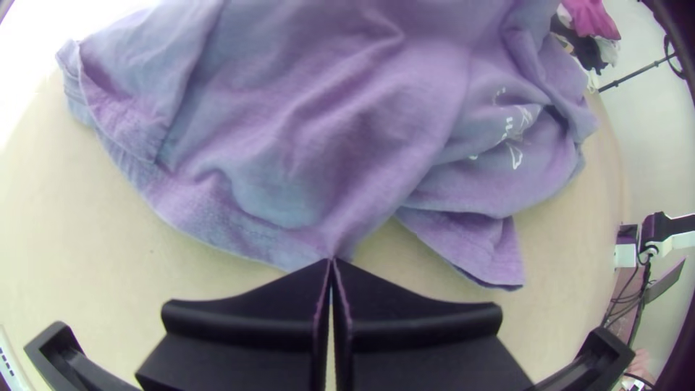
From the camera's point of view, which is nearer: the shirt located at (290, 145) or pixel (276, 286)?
Closer: pixel (276, 286)
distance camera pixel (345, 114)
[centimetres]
11 cm or so.
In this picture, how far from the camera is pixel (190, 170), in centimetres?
12 cm, roughly.
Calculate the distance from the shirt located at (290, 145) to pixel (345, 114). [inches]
approx 1 in
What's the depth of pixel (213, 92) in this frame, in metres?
Estimated at 0.12 m.
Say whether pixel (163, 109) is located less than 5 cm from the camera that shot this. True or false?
False.
